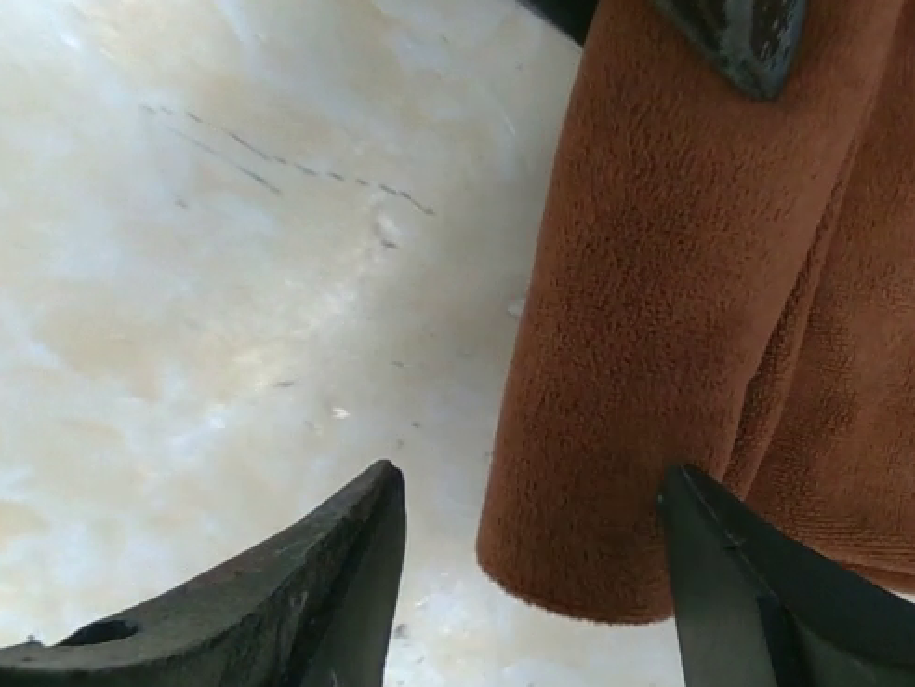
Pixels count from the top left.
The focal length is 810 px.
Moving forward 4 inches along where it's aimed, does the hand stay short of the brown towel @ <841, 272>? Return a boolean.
False

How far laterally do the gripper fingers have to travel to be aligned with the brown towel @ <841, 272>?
71 millimeters right

